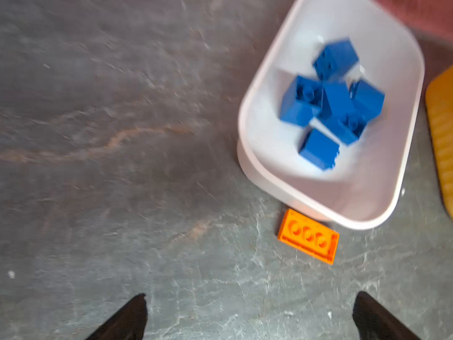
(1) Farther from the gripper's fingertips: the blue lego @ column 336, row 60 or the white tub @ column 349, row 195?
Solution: the blue lego
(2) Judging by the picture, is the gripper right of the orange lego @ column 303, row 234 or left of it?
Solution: left
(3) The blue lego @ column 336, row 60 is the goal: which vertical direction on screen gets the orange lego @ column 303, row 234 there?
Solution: up
